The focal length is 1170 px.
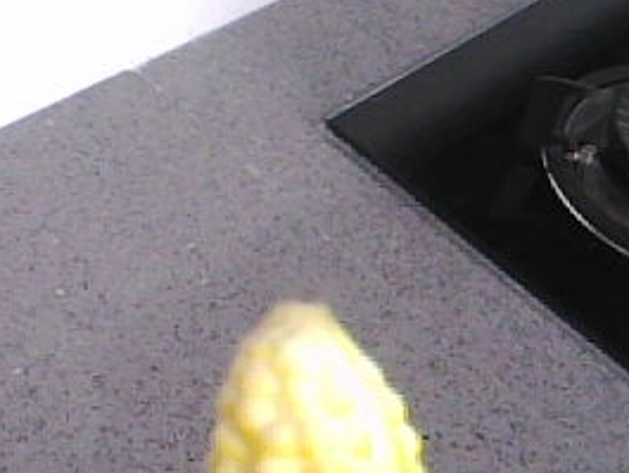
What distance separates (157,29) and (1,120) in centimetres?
11.3

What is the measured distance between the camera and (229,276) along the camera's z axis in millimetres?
624

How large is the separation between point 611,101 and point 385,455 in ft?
2.12

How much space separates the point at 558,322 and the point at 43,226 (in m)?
0.28

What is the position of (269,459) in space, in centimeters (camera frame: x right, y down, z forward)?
(-0.4, 1.9, 10.0)

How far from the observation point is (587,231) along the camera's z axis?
67.6 cm

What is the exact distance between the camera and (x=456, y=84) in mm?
749

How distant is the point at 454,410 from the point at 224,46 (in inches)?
11.55

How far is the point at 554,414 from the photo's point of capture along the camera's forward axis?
591 mm

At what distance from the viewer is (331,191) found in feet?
2.22

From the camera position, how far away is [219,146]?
0.69 metres

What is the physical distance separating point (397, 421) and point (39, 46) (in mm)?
584

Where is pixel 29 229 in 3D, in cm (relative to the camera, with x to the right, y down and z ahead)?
(-15.0, -0.3, 62.6)

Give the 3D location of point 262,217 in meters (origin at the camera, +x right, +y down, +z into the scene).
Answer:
(-0.029, -0.011, 0.657)

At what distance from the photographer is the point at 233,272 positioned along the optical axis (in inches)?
24.68

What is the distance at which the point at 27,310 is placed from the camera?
0.59m

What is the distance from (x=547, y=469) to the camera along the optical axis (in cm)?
56.7
